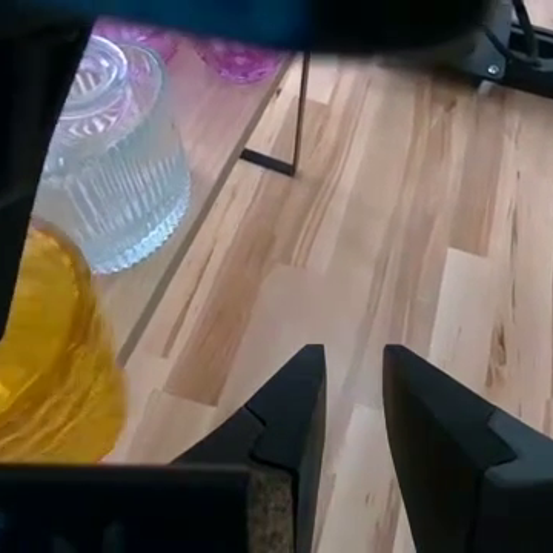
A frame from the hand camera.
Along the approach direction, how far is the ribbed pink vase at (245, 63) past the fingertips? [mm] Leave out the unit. 176
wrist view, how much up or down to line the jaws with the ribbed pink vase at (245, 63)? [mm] up 73
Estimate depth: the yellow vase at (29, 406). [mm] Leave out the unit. 109
